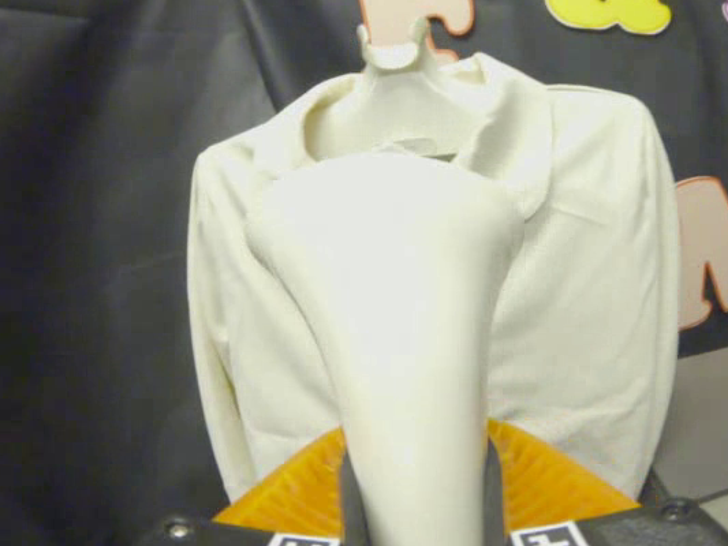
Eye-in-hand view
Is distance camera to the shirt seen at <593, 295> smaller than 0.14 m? No.
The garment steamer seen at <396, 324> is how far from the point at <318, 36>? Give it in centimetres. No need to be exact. 73 cm.
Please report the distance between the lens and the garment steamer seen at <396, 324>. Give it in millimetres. 111 mm.
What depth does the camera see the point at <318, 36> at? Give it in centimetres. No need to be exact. 65 cm.
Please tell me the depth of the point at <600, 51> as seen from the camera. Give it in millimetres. 545 mm.
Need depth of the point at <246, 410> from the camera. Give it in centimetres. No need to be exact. 36 cm.
